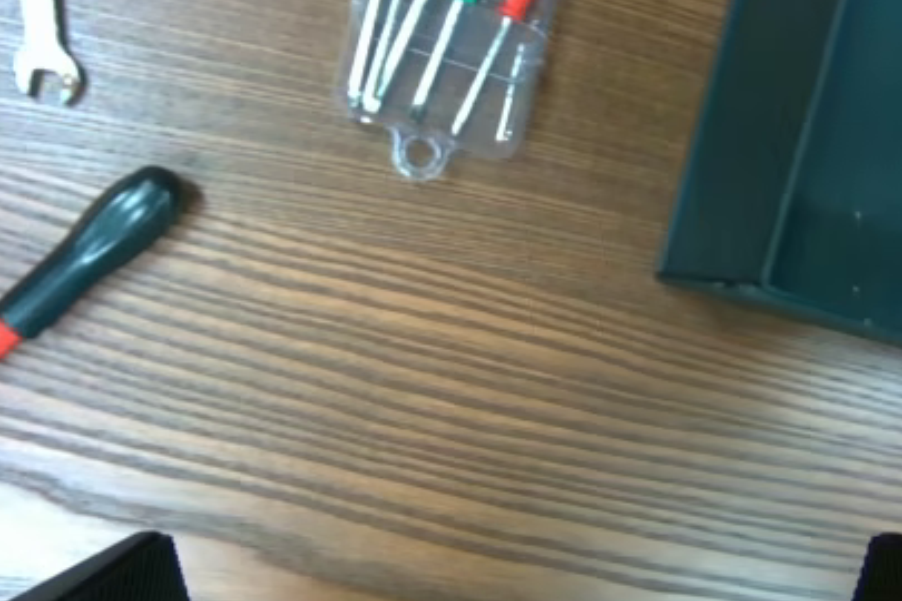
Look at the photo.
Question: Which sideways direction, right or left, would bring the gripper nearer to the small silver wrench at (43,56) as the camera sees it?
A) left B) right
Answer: A)

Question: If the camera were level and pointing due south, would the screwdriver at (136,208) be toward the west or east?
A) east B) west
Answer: A)

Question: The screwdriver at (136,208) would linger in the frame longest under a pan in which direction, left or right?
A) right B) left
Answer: B)

